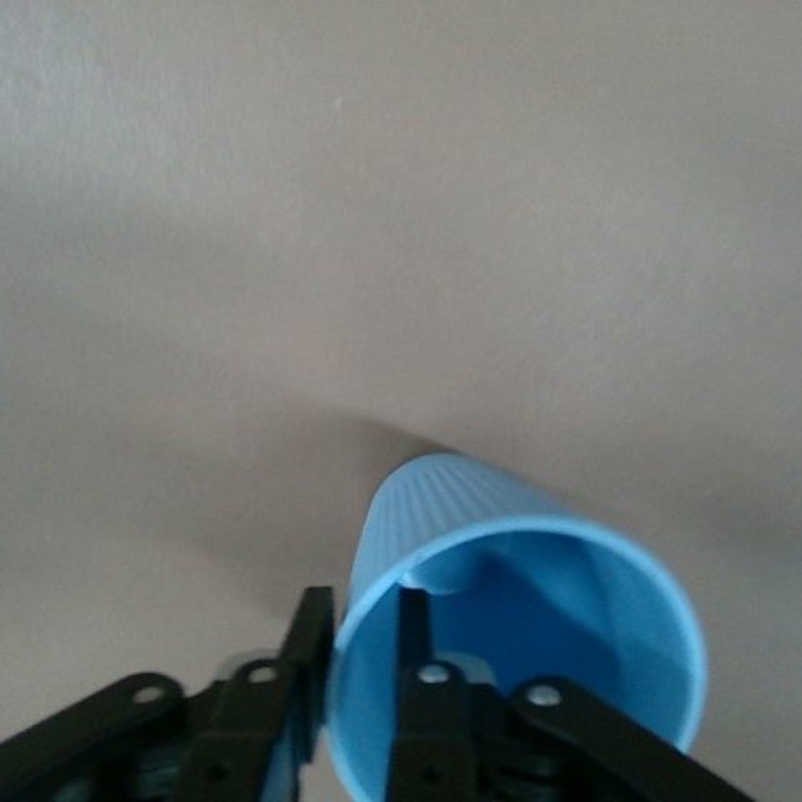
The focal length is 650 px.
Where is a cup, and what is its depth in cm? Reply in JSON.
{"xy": [538, 592], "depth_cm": 21.7}
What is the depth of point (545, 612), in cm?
20.8
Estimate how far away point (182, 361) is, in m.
0.22
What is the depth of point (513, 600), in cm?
22.1
